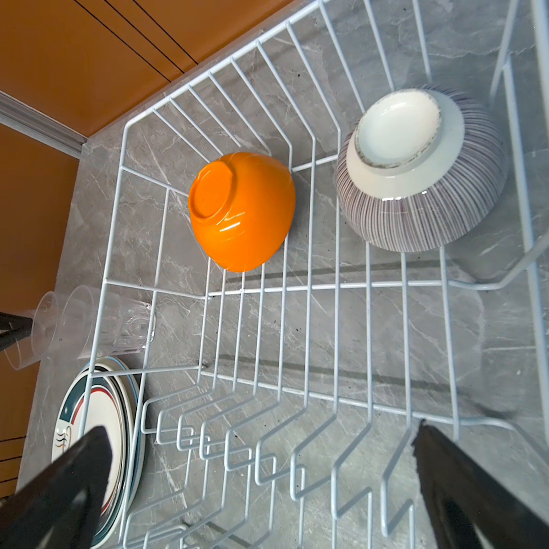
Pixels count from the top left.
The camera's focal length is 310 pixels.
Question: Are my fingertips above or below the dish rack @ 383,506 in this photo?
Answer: above

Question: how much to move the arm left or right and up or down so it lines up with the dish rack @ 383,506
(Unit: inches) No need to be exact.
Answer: 3 inches right; 5 inches down

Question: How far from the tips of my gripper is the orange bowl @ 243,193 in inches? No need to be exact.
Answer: around 8 inches

